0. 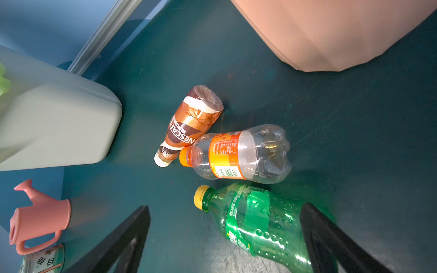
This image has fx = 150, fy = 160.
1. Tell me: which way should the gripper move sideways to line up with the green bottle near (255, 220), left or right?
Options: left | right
right
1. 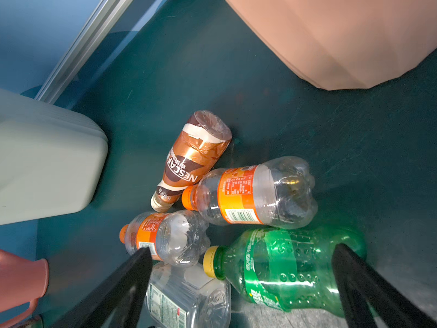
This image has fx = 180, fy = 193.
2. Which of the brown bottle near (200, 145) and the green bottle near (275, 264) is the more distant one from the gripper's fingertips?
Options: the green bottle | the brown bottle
the brown bottle
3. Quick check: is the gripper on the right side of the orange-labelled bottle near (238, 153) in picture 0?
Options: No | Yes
No
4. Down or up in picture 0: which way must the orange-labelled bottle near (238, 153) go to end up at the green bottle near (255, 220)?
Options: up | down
down
